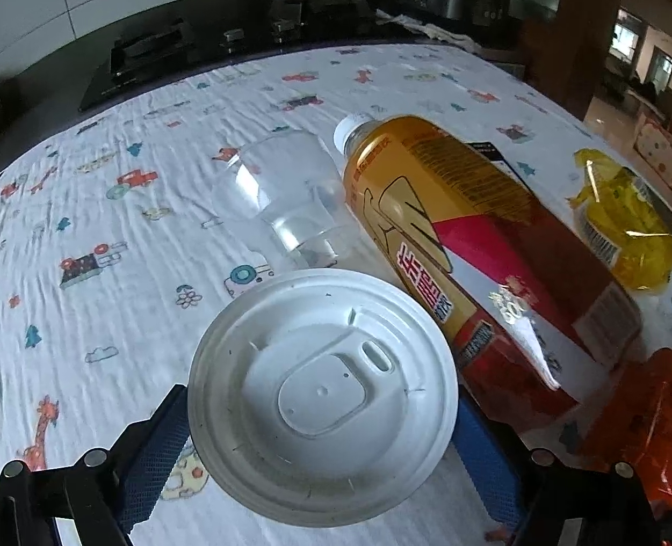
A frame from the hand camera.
**Question:** Check whether the camera can see an orange drink bottle. (yes/no)
**Answer:** Yes.

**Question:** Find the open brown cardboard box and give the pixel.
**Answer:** No open brown cardboard box in view.

**Question:** Locate the white plastic cup lid with one point.
**Answer:** (322, 395)

**Question:** Need depth of the spot at (396, 66) from the camera. Roughly is fine. Write numbers in words.
**Answer:** Thirty-eight centimetres.

**Question:** How far is the spot at (310, 321) from me, looking through this camera? Roughly is fine. Write numbers in words.
**Answer:** Twelve centimetres.

